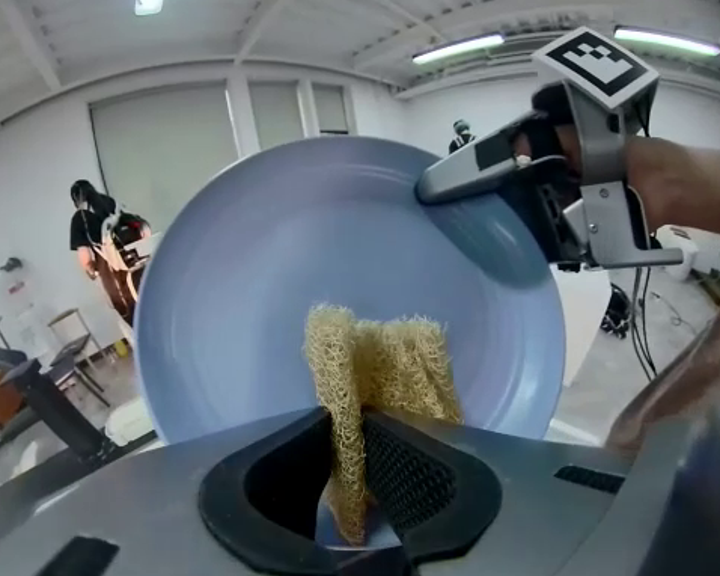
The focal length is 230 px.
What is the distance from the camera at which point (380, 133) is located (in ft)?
11.95

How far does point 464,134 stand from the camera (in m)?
2.51

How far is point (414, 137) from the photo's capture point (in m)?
4.08

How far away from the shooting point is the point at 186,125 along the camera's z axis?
71.95 inches

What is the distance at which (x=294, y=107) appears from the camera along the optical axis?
2638 mm

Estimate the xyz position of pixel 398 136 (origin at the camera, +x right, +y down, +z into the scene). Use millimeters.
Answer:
(773, -2916, 3965)

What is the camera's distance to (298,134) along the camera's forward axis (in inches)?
110.63

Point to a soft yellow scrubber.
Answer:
(383, 365)

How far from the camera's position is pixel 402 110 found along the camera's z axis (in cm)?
390.5

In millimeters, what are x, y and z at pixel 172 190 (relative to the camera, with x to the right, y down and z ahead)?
(-2013, -1086, 1925)

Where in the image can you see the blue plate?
[228, 303]

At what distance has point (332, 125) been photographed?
313.1 cm
